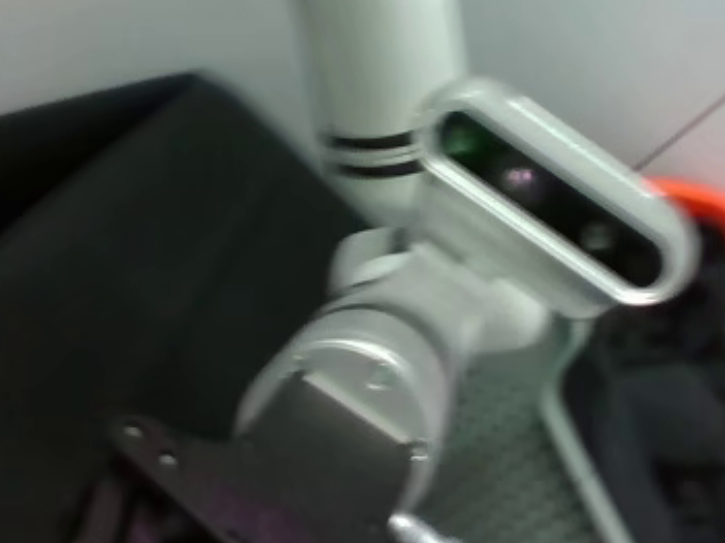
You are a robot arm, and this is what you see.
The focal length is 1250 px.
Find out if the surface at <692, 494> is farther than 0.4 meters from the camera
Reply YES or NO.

YES

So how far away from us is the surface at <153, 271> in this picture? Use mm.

699

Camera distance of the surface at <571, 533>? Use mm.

587

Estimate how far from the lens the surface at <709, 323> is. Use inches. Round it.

30

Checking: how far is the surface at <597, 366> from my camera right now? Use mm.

595

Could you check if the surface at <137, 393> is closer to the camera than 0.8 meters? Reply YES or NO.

YES

